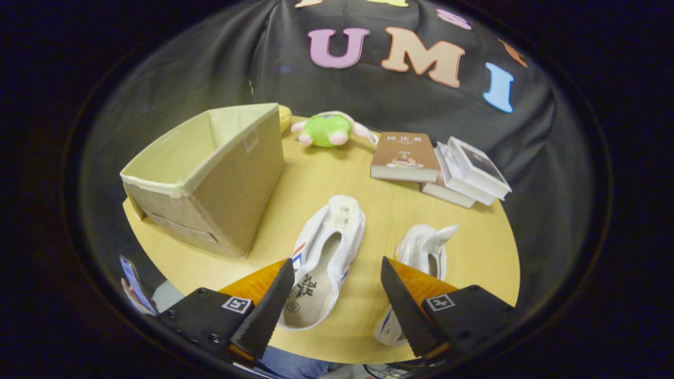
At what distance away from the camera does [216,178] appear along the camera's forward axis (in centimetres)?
13.8

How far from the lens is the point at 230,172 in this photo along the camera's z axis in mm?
164

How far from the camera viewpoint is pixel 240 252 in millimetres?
205

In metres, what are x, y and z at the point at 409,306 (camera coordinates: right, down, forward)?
(0.038, 0.071, 0.073)

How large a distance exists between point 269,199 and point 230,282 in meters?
0.197

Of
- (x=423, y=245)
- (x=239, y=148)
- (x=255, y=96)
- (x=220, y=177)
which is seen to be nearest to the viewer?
(x=220, y=177)

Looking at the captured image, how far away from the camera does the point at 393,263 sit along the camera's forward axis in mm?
128

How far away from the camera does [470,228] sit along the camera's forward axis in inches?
12.84

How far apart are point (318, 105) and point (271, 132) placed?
26.58 inches

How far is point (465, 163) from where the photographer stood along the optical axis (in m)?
0.358

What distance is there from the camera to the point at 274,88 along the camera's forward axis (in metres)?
0.753

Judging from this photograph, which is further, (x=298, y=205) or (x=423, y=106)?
(x=423, y=106)

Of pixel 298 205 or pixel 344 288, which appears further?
pixel 298 205

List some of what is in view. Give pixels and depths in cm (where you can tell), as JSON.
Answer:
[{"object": "round wooden table", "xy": [379, 205], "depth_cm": 35.2}, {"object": "beige fabric storage box", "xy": [210, 179], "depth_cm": 12.8}, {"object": "brown book", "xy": [404, 157], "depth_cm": 40.5}, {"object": "phone", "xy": [134, 287]}]

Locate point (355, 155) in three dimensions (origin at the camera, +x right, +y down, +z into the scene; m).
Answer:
(0.042, -0.135, 0.487)

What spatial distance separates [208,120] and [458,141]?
75.8 centimetres

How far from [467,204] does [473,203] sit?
0.060 feet

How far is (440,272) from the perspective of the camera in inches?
7.81
